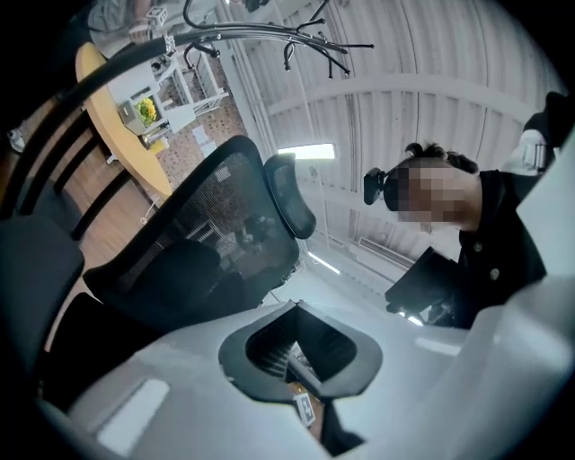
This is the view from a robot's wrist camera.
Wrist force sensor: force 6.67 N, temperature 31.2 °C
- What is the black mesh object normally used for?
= Sitting on
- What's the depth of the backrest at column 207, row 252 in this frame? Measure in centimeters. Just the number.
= 28
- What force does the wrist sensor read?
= The wrist sensor reads a force of 6.67 N.
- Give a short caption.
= Fisheye view of an office chair and a person
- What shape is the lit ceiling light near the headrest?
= Rectangular
